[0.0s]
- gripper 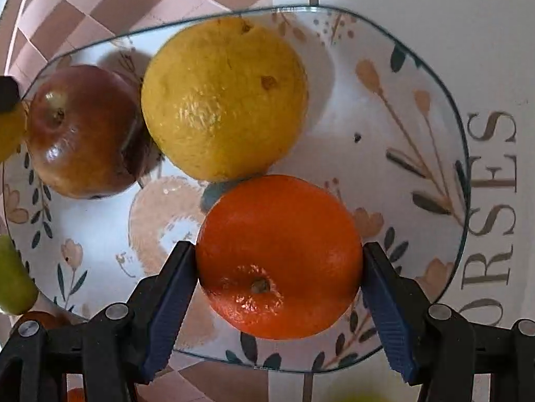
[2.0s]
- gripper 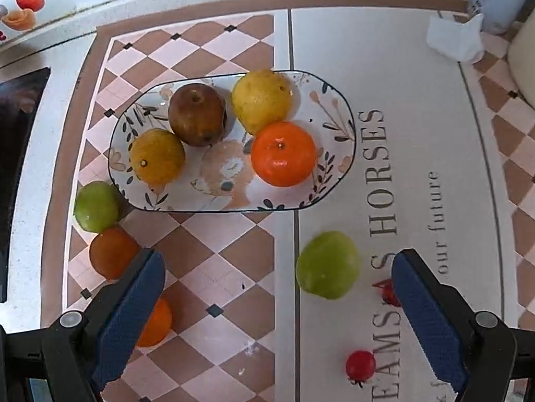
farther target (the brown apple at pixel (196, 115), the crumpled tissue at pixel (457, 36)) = crumpled tissue
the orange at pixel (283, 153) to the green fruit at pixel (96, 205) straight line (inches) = 8
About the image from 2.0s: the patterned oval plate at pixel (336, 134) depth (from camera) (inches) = 13
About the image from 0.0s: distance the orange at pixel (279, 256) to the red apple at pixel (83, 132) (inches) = 3
